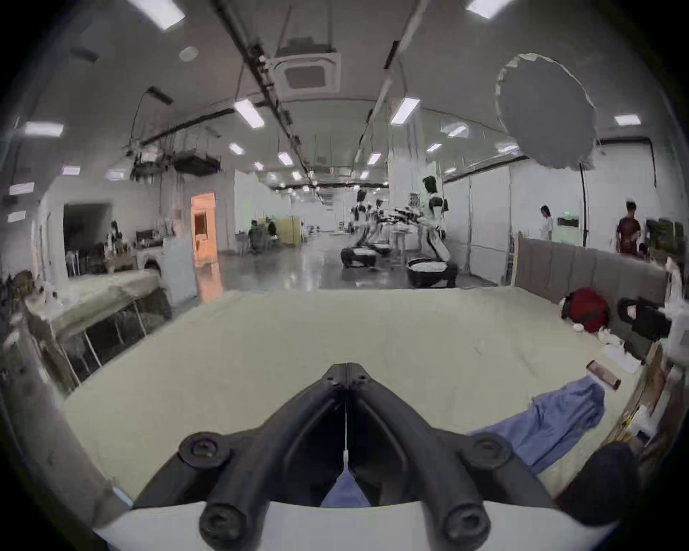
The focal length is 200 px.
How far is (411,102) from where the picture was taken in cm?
296.2

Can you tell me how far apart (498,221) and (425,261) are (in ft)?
4.401

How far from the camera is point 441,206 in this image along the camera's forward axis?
2.383 metres

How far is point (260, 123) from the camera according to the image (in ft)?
11.898

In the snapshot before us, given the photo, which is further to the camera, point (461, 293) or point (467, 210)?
point (467, 210)

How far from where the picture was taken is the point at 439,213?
2421 millimetres

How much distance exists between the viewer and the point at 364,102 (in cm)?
504.9

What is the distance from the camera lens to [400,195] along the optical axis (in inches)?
226.21

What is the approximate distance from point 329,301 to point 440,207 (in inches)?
85.56

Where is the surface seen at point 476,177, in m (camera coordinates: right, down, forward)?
(2.271, -1.697, 2.769)

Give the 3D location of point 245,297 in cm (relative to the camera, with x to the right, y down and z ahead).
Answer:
(-54.9, 11.7, 104.5)

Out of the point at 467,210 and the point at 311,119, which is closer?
the point at 467,210

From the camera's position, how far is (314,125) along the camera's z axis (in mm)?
6532

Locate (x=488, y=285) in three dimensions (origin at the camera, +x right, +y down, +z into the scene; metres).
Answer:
(2.284, 0.140, 2.714)

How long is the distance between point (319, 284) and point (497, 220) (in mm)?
2935

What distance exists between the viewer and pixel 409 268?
278.4 cm

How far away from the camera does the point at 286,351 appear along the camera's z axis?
575mm

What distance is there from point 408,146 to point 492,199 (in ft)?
13.336

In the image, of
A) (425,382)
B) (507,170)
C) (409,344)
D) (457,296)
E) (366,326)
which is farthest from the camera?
(507,170)

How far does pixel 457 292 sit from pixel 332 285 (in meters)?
2.127

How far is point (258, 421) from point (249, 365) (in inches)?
8.05

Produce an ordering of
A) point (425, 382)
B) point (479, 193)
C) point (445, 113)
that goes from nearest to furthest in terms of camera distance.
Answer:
point (425, 382)
point (479, 193)
point (445, 113)

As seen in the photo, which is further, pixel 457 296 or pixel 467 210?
pixel 467 210
